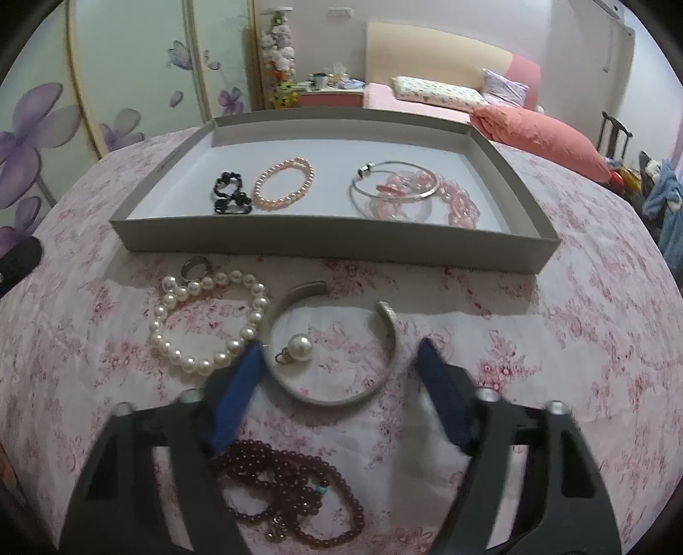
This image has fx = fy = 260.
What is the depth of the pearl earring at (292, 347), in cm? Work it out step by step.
True span ≈ 1.2 cm
Edge pixels: (291, 336), (295, 362)
Span in the image = √((295 − 291)² + (362 − 336)²) = 26 px
Depth = focal length × true span / span in the image = 260 × 1.2 / 26 = 12.0 cm
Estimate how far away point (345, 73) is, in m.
1.608
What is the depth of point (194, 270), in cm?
15.4
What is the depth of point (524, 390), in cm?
10.4
